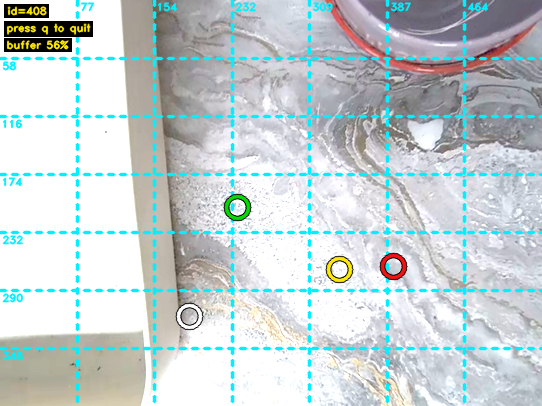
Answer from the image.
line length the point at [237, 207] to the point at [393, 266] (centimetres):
10.7
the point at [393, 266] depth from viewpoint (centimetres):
25.1
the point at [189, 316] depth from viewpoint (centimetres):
25.8
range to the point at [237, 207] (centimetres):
26.0
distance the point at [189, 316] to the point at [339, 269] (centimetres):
10.4
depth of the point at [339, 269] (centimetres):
25.3
